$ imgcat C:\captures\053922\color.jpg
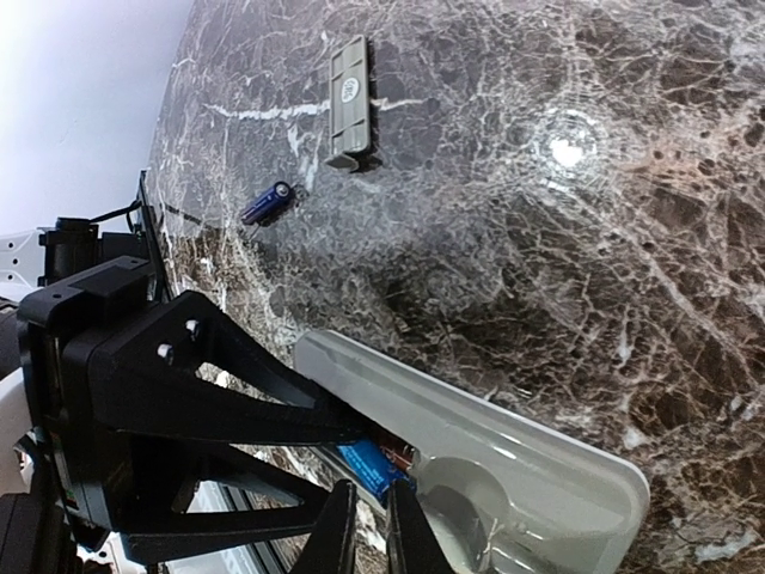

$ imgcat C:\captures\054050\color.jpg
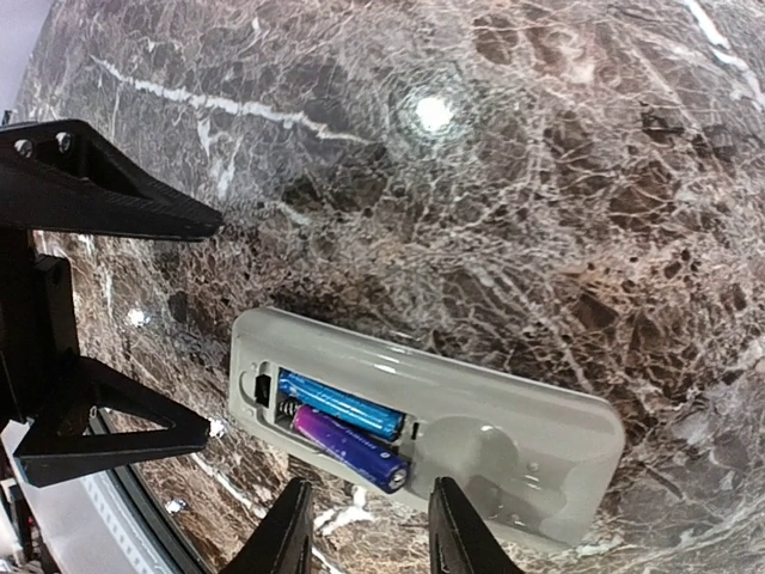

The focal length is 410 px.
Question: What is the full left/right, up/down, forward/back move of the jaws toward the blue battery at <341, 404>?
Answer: 0.4 in left, then 0.2 in up, then 1.2 in forward

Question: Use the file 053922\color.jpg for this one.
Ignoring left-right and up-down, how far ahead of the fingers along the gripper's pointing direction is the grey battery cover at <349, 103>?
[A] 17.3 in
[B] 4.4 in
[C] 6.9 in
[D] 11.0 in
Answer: [B] 4.4 in

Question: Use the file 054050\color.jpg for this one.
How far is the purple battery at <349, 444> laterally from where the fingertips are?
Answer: 0.3 in left

